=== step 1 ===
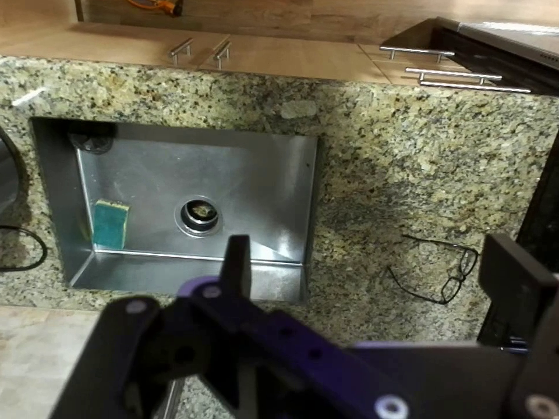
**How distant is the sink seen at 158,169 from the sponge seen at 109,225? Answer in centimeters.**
19.5

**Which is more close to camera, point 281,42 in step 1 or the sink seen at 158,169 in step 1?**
sink seen at 158,169 in step 1

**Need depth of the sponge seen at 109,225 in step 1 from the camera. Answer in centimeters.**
101.5

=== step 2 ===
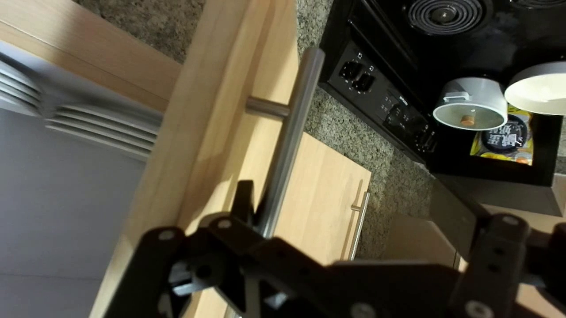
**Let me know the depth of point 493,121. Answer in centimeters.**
118.5

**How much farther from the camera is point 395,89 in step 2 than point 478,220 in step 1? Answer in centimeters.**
30.3

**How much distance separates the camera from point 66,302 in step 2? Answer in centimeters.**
47.4

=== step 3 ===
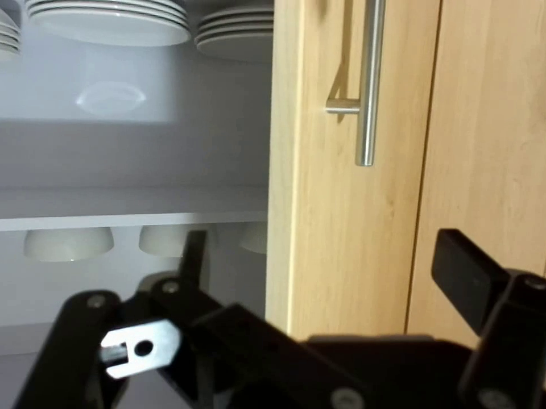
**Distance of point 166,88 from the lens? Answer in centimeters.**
71.4

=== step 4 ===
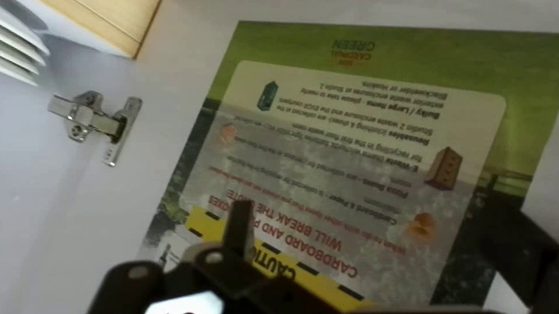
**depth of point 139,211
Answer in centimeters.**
32.9

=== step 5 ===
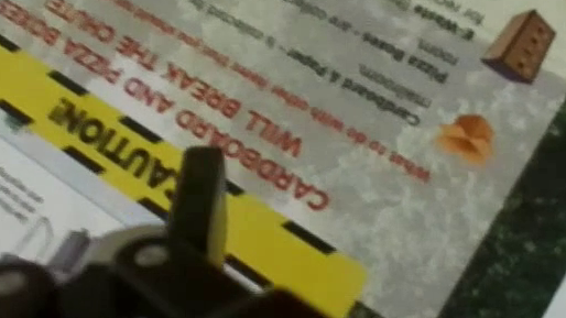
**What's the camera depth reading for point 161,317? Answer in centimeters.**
10.5

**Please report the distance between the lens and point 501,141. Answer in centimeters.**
26.0

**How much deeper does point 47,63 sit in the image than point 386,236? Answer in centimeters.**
3.9

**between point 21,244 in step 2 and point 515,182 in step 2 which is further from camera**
point 515,182 in step 2

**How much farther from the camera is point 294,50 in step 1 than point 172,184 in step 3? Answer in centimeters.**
30.1

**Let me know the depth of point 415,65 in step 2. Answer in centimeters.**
117.5

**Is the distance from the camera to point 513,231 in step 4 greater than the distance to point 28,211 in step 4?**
No

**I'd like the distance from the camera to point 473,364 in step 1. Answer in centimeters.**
9.1

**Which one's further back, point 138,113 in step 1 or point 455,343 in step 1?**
point 455,343 in step 1

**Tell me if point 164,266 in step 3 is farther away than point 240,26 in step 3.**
Yes

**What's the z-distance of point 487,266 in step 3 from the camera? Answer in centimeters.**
13.4

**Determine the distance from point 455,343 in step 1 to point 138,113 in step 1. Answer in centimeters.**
82.0

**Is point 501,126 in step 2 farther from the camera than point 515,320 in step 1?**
Yes

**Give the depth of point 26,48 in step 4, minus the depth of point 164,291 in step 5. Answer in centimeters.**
23.8

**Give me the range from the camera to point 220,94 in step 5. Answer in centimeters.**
28.2

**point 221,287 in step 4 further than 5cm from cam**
Yes

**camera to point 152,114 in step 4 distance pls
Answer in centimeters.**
35.4

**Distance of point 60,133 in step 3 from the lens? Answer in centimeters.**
67.5

